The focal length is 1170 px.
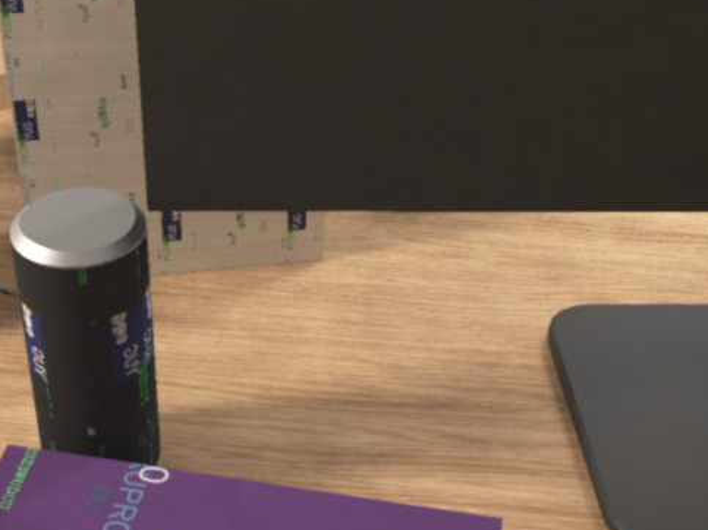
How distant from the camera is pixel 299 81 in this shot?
445mm

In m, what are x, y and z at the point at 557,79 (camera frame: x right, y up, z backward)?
(0.078, 0.071, -0.453)

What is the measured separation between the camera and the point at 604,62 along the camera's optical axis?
1.475 feet

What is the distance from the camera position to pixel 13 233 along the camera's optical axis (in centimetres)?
45.1

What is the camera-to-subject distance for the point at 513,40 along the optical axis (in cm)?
44.1

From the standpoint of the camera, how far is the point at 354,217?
0.707 m

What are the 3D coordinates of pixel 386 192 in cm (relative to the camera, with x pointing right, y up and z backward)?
(1.3, 3.0, -47.8)

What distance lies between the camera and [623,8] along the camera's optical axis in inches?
17.19

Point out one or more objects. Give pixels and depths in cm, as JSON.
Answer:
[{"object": "can", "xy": [88, 324], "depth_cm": 45.6}]

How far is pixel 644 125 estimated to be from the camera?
0.467m

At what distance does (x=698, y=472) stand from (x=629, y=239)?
0.198m

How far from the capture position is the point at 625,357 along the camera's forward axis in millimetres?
599
